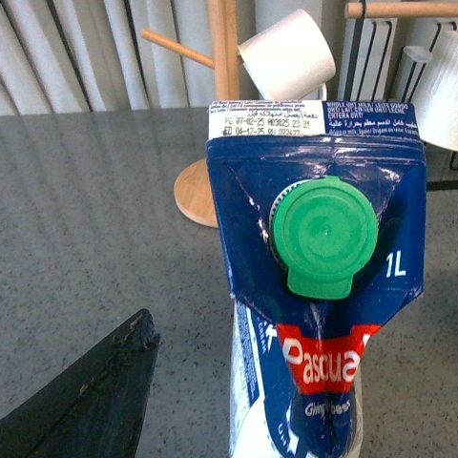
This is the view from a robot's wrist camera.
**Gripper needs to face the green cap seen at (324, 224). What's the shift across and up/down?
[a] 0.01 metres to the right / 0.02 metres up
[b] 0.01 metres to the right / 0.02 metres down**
[a]

